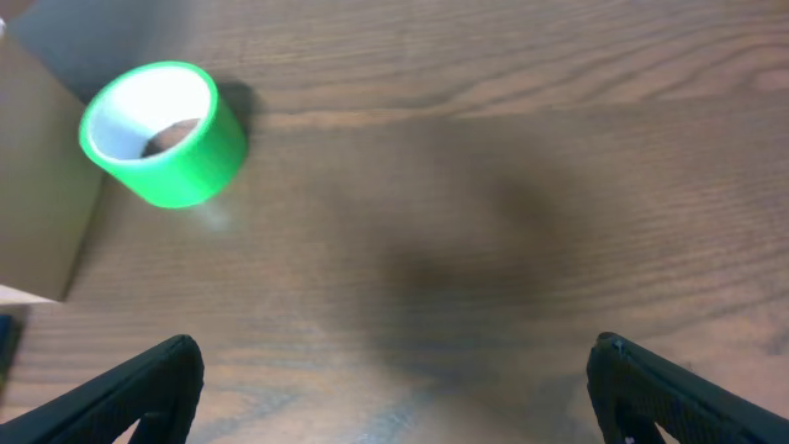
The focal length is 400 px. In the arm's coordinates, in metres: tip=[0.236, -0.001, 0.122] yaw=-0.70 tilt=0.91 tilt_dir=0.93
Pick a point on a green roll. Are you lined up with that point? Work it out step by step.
Green roll: at (163, 94)
Spot straight below the gripper: (409, 402)
Gap right in the picture: about -0.175 m
Gap up in the picture: about 0.199 m
Picture right, in the arm's axes = (cos(yaw), sin(yaw)) = (cos(-0.70), sin(-0.70)) = (0.765, -0.644)
Picture up, in the arm's axes = (-sin(yaw), cos(yaw)) = (0.644, 0.765)
Move = gap right * picture right + gap up * picture up = -0.175 * (0.765, -0.644) + 0.199 * (0.644, 0.765) = (-0.006, 0.265) m
Target = tip + move = (0.236, -0.001) + (-0.006, 0.265) = (0.230, 0.264) m
Distance to move = sqrt((-0.006)^2 + 0.265^2) = 0.265 m
Lined up (within 0.02 m)? 0.265 >= 0.02, so no
